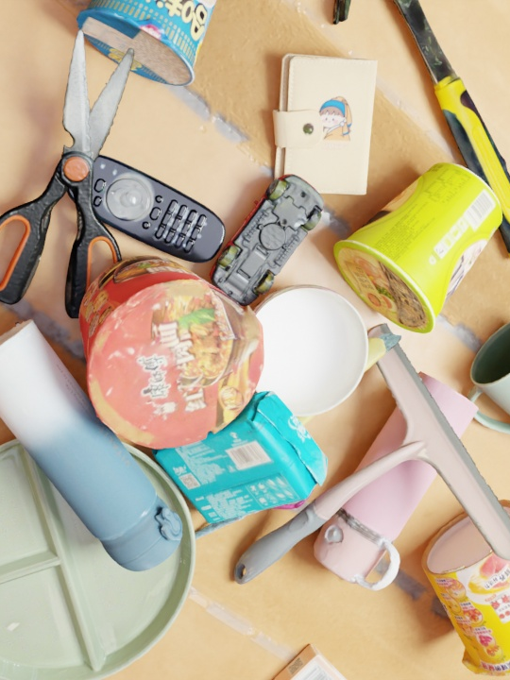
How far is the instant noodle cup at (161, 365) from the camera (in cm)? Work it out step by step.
Edge pixels: (162, 258), (162, 449)
Real span across the line of sight: about 15.2 cm
Span in the image = 449 - 258 = 191 px
Focal length: about 870 px
Depth = focal length * real span / span in the image = 870 * 15.2 / 191 = 69.2 cm
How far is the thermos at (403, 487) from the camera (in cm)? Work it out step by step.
Edge pixels: (454, 389), (342, 578)
Real span across the line of sight: about 20.2 cm
Span in the image = sqrt((454 - 342)^2 + (578 - 389)^2) = 220 px
Depth = focal length * real span / span in the image = 870 * 20.2 / 220 = 79.9 cm
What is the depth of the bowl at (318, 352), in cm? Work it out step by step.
Edge pixels: (303, 284), (303, 419)
Real span across the line of sight: about 11.8 cm
Span in the image = 419 - 284 = 135 px
Depth = focal length * real span / span in the image = 870 * 11.8 / 135 = 76.0 cm
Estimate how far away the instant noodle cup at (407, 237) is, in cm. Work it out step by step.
Edge pixels: (462, 166), (369, 308)
Real span across the line of sight: about 14.9 cm
Span in the image = sqrt((462 - 369)^2 + (308 - 166)^2) = 170 px
Depth = focal length * real span / span in the image = 870 * 14.9 / 170 = 76.3 cm
